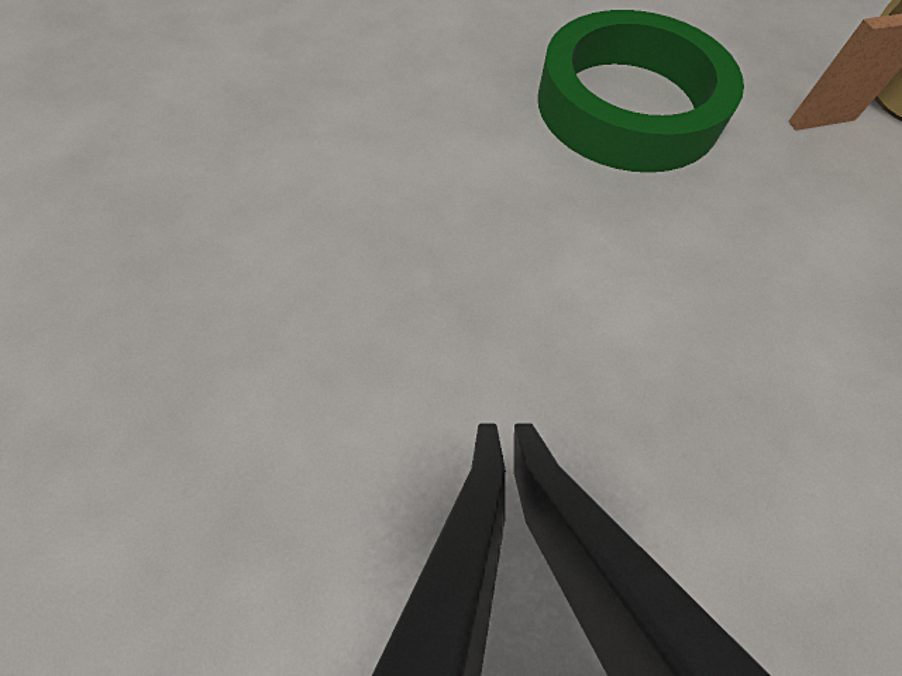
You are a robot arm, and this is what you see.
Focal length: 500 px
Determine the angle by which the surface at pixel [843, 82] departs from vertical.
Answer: 0 degrees.
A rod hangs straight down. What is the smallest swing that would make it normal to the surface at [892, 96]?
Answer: 90 degrees.
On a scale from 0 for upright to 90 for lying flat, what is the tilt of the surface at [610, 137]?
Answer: 0 degrees.
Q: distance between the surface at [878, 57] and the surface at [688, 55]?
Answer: 8.7 centimetres.
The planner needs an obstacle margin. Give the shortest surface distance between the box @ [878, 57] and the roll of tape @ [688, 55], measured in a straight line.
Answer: 3.8 centimetres.
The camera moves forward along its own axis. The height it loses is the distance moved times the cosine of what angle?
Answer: 28 degrees.
